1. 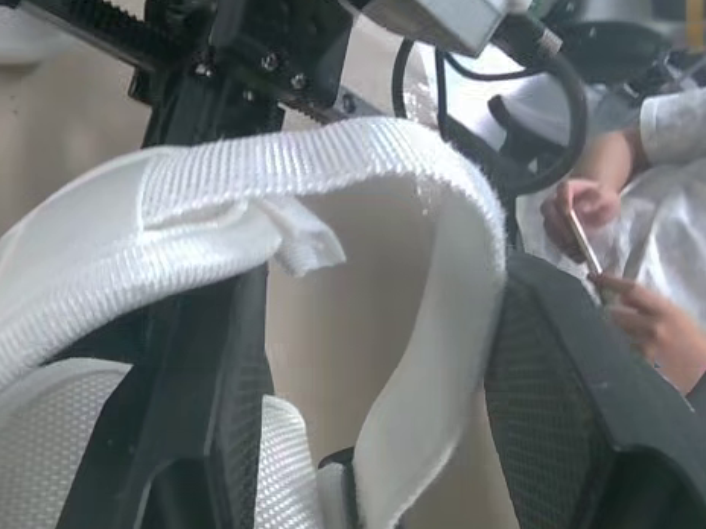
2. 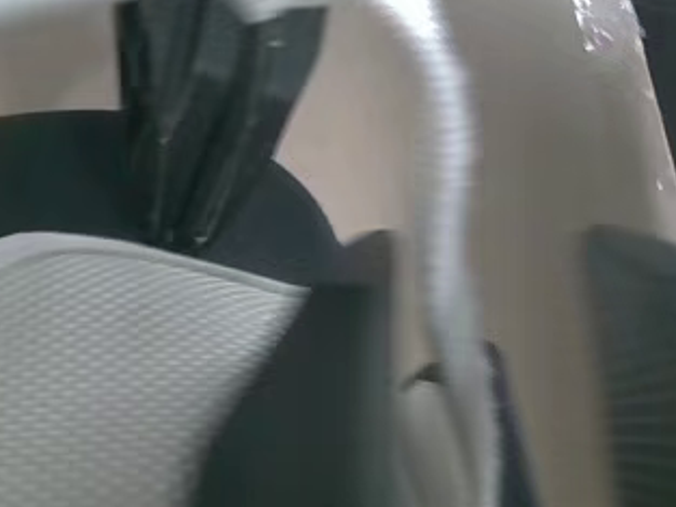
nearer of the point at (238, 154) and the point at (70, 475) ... The point at (70, 475).
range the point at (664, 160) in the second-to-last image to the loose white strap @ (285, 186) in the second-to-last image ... 96 centimetres.
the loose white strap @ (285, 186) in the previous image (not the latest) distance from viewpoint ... 7 centimetres.
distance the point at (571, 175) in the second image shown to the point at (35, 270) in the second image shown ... 18 centimetres.
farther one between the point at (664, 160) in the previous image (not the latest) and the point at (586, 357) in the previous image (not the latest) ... The point at (664, 160) in the previous image (not the latest).
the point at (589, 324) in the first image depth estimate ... 7 centimetres.
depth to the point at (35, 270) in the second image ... 11 centimetres.
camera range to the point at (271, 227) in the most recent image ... 15 centimetres.
